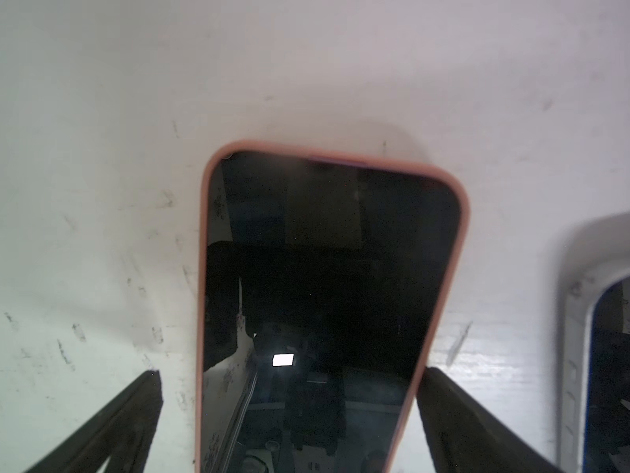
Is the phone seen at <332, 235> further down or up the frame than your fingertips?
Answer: up
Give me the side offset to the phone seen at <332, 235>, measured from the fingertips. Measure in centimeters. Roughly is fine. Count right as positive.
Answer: 1
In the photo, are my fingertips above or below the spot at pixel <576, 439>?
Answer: above
